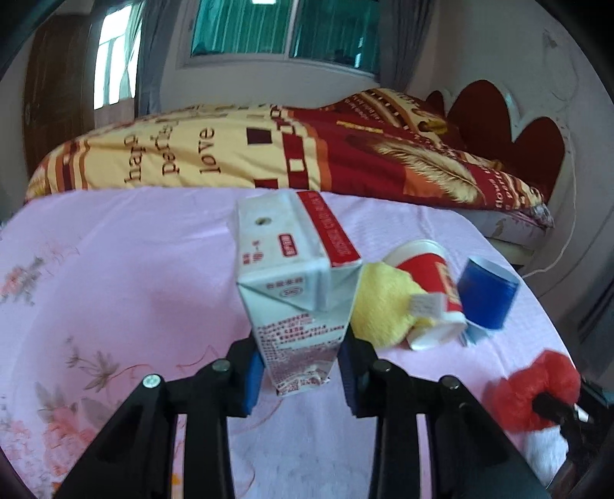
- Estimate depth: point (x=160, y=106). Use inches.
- 52.5 inches.
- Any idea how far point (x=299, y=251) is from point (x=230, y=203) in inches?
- 12.0 inches.
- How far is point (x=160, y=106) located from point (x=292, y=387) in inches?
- 83.3 inches.
